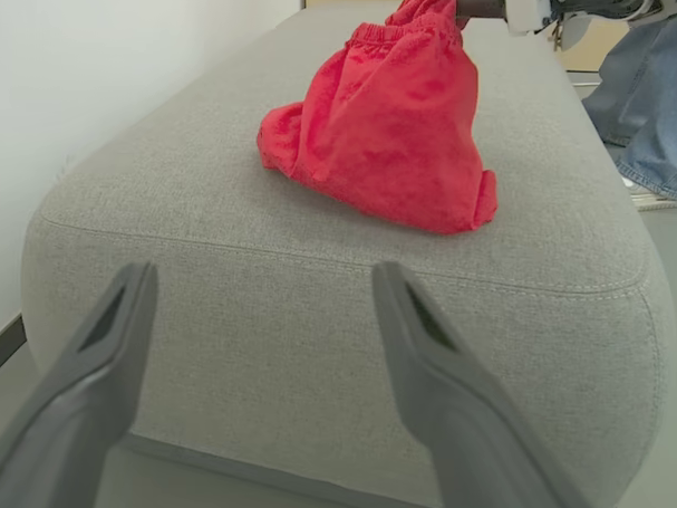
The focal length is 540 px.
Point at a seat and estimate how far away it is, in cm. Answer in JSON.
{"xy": [344, 293], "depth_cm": 41.4}
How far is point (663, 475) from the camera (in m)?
0.62
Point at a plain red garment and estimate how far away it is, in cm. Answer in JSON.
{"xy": [393, 126], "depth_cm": 39.1}
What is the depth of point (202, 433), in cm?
51.8
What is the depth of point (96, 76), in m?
0.94
